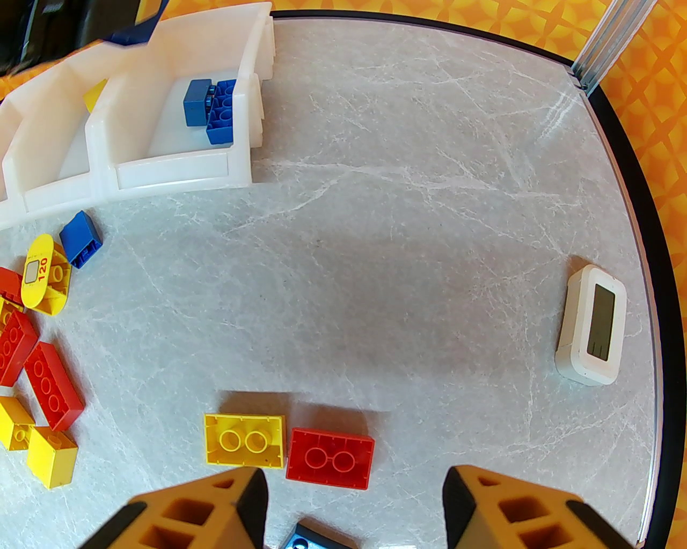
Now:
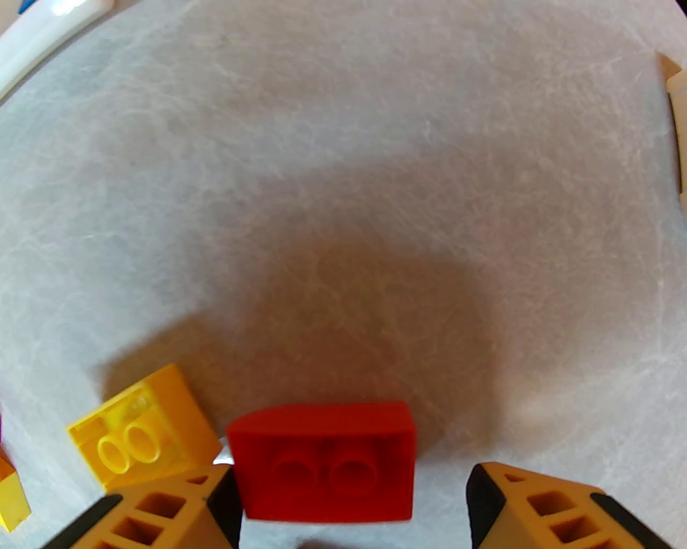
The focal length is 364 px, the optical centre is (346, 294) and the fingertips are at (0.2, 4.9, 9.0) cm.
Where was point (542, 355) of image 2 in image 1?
[447, 429]
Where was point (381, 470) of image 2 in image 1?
[356, 460]
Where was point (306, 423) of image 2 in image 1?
[330, 435]
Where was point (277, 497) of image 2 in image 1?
[308, 468]
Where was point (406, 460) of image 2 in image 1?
[368, 456]
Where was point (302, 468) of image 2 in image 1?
[321, 454]
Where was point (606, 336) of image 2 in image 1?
[487, 426]
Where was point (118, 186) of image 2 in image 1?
[250, 305]
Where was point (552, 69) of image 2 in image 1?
[480, 284]
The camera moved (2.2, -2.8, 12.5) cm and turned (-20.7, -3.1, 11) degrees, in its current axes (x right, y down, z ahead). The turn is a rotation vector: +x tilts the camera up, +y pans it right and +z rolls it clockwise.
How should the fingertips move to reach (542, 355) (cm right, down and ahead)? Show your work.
Same point in image 1: (447, 429)
Lens distortion: too large to triangulate
Estimated depth: about 10.4 cm
Right of the camera: about 6.4 cm
Down from the camera: about 2.0 cm
From the fingertips = (right, down, depth) - fingertips = (6.4, 2.0, 10.4) - (0.2, 4.9, 9.0) = (6.2, -2.9, 1.4) cm
If I closed now, would that point be between the fingertips? no
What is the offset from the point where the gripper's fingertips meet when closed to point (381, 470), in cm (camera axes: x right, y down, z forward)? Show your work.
Same point in image 1: (356, 460)
Lens distortion: small
With the camera's turn undone = (356, 460) rotated by (20.7, 3.1, -11) degrees = (391, 313)
Parallax in y = 313 - 470 = -157 px
Pixels from centre = 313 - 294 = 19 px
Depth = (focal length * move down - pixels from centre * move ahead) / parallax = (364 * (-2.8) - 19 * 12.5) / (-157) = (-1019.2 - 237.5) / (-157) = -1256.7 / (-157) = 8.0 cm
Right of the camera: about 0.9 cm
Down from the camera: about 4.3 cm
From the fingertips = (right, down, depth) - fingertips = (0.9, 4.3, 8.0) - (0.2, 4.9, 9.0) = (0.7, -0.6, -1.0) cm
If I closed now, would that point be between the fingertips? yes
